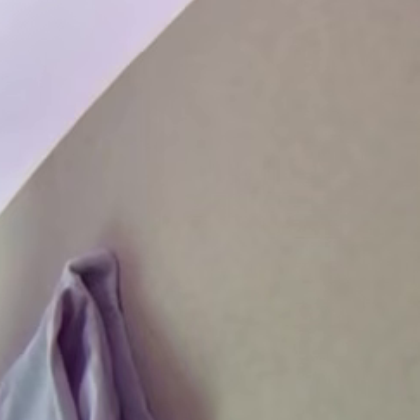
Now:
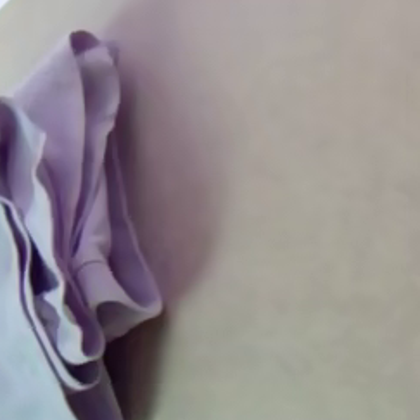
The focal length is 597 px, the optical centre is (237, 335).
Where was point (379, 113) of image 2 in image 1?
[312, 340]
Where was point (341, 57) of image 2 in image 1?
[282, 288]
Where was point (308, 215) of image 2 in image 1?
out of view
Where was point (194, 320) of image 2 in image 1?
out of view
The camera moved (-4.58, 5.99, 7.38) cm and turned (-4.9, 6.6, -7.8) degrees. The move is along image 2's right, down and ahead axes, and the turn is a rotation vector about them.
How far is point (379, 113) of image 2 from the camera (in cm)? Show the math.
Match in image 1: (312, 340)
Lens distortion: too large to triangulate
Depth ≈ 19.4 cm
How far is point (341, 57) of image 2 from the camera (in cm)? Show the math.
Match in image 1: (282, 288)
Lens distortion: too large to triangulate
Depth ≈ 20.5 cm
